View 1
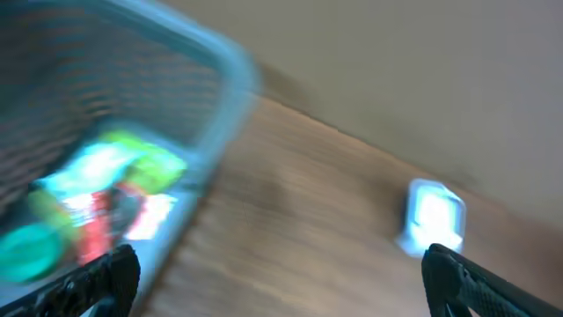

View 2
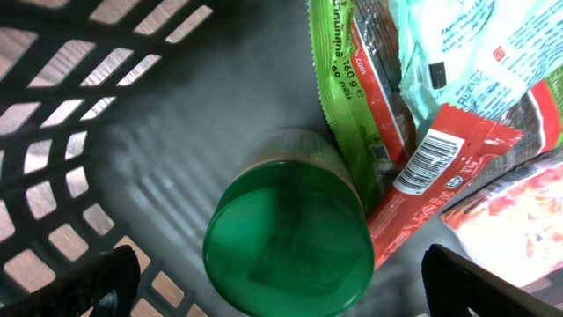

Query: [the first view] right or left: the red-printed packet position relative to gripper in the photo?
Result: left
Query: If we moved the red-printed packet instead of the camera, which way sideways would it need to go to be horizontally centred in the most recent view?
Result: left
